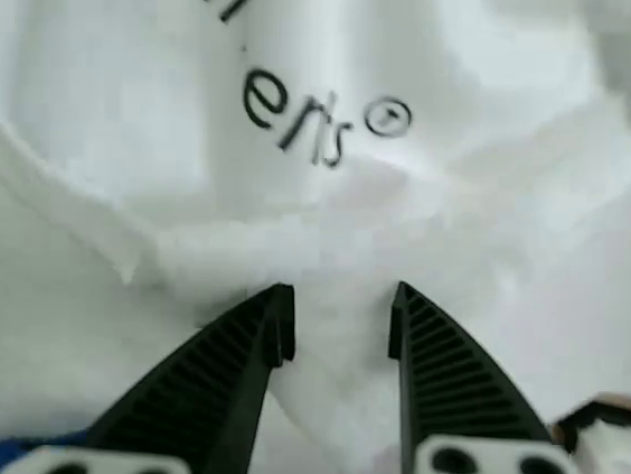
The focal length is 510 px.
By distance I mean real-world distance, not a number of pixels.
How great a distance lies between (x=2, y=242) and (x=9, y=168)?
0.075 feet

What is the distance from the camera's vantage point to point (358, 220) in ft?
0.453

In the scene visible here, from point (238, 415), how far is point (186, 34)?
7.9 cm

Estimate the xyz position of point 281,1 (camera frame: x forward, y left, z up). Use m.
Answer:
(0.105, 0.007, 0.049)

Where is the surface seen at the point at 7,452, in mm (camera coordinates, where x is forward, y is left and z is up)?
(160, 97, -67)

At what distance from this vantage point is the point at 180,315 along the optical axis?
0.492ft

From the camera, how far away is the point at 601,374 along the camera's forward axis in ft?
0.607

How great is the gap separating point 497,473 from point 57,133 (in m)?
0.110

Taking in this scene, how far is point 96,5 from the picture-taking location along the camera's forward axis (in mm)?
103

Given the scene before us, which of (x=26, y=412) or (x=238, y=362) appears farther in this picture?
(x=26, y=412)

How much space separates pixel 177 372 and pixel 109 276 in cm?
5.3

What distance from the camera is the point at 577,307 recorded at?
16.6 centimetres

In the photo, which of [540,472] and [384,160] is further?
[384,160]

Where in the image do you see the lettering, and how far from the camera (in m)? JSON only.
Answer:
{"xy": [319, 129], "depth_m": 0.123}

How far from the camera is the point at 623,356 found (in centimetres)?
18.1

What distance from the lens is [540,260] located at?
153 millimetres

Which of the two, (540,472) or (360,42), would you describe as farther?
(360,42)

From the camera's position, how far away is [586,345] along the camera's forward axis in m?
0.176
